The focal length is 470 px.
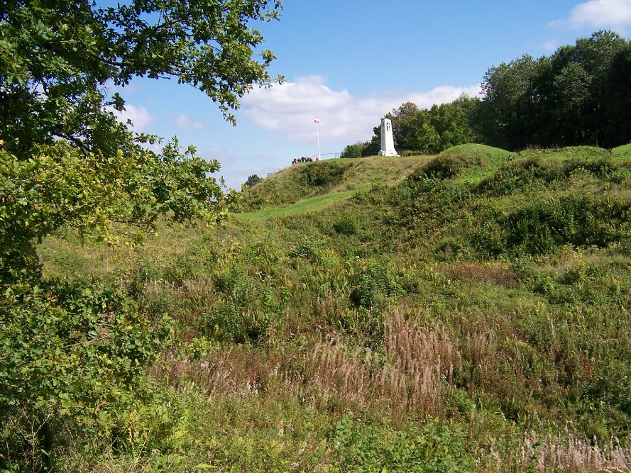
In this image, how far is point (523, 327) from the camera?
8.90 metres

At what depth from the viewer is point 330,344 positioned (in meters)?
9.02

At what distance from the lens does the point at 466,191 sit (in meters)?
21.2

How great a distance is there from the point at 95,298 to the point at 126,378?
100 cm

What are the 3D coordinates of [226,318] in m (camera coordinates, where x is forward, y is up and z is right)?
(10.35, -1.80, -1.95)

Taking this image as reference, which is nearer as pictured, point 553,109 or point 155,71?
point 155,71

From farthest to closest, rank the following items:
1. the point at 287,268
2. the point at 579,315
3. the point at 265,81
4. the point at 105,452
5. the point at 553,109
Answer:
the point at 553,109 → the point at 287,268 → the point at 579,315 → the point at 265,81 → the point at 105,452

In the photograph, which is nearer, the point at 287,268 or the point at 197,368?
the point at 197,368

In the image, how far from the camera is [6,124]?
5.06m

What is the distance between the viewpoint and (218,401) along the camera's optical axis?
6.53m

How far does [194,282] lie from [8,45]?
910cm

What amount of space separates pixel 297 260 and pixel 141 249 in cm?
547

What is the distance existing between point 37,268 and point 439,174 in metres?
21.1

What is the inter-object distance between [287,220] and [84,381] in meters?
20.5

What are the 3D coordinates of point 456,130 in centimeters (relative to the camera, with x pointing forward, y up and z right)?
(5987, 1369, 1818)

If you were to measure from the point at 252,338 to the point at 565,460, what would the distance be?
6.19 m

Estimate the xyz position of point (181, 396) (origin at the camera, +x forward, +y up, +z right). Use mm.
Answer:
(6260, -2137, -1785)

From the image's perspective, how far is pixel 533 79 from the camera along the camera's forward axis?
4439 cm

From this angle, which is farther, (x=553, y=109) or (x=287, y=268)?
(x=553, y=109)

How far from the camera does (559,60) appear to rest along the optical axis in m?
41.0

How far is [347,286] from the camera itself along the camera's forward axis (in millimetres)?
11863

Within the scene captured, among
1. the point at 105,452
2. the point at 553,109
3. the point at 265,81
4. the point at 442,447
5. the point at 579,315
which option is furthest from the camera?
the point at 553,109

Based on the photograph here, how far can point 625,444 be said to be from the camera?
235 inches
